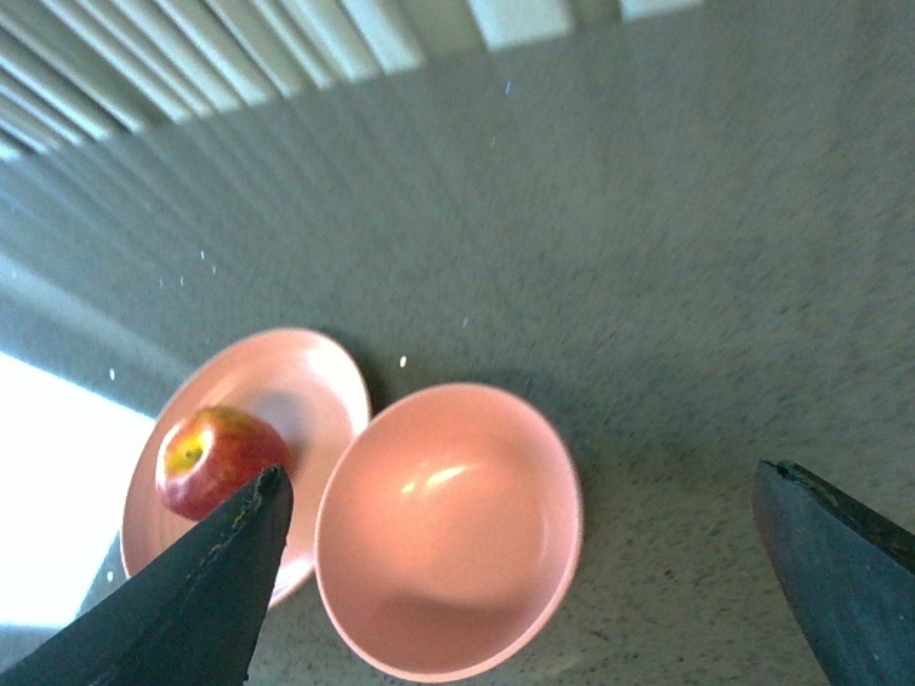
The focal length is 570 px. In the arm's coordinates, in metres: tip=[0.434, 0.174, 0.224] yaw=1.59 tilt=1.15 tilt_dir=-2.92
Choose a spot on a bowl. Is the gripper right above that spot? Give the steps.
Bowl: pixel (452, 522)
Spot straight below the gripper: (660, 628)
Error right in the image ≈ -0.102 m
Error up in the image ≈ 0.058 m
Image right, in the arm's axes = (cos(yaw), sin(yaw)) = (cos(1.59), sin(1.59)) = (-0.019, 1.000)
Image up, in the arm's axes = (-sin(yaw), cos(yaw)) = (-1.000, -0.019)
Move = error right * image right + error up * image up = -0.102 * (-0.019, 1.000) + 0.058 * (-1.000, -0.019) = (-0.056, -0.103) m
Target = tip + move = (0.434, 0.174) + (-0.056, -0.103) = (0.378, 0.071) m
Length of the move = sqrt((-0.056)^2 + (-0.103)^2) = 0.117 m
Lined up (within 0.02 m)? 0.117 >= 0.02, so no
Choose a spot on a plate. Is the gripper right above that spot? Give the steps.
Plate: pixel (293, 378)
Spot straight below the gripper: (660, 628)
Error right in the image ≈ -0.232 m
Error up in the image ≈ 0.179 m
Image right, in the arm's axes = (cos(yaw), sin(yaw)) = (cos(1.59), sin(1.59)) = (-0.019, 1.000)
Image up, in the arm's axes = (-sin(yaw), cos(yaw)) = (-1.000, -0.019)
Move = error right * image right + error up * image up = -0.232 * (-0.019, 1.000) + 0.179 * (-1.000, -0.019) = (-0.175, -0.235) m
Target = tip + move = (0.434, 0.174) + (-0.175, -0.235) = (0.259, -0.061) m
Length of the move = sqrt((-0.175)^2 + (-0.235)^2) = 0.293 m
Lined up (within 0.02 m)? 0.293 >= 0.02, so no
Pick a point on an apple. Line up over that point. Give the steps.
Apple: pixel (220, 446)
Spot straight below the gripper: (660, 628)
Error right in the image ≈ -0.223 m
Error up in the image ≈ 0.099 m
Image right, in the arm's axes = (cos(yaw), sin(yaw)) = (cos(1.59), sin(1.59)) = (-0.019, 1.000)
Image up, in the arm's axes = (-sin(yaw), cos(yaw)) = (-1.000, -0.019)
Move = error right * image right + error up * image up = -0.223 * (-0.019, 1.000) + 0.099 * (-1.000, -0.019) = (-0.095, -0.225) m
Target = tip + move = (0.434, 0.174) + (-0.095, -0.225) = (0.339, -0.051) m
Length of the move = sqrt((-0.095)^2 + (-0.225)^2) = 0.244 m
Lined up already (within 0.02 m)? 0.244 >= 0.02, so no
